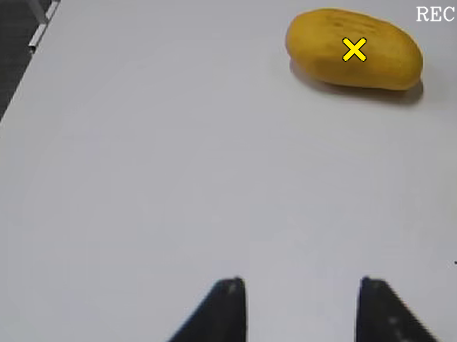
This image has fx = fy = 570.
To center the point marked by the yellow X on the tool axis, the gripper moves two inches right and zero inches up.
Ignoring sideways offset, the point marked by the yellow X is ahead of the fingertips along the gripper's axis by thirteen inches.
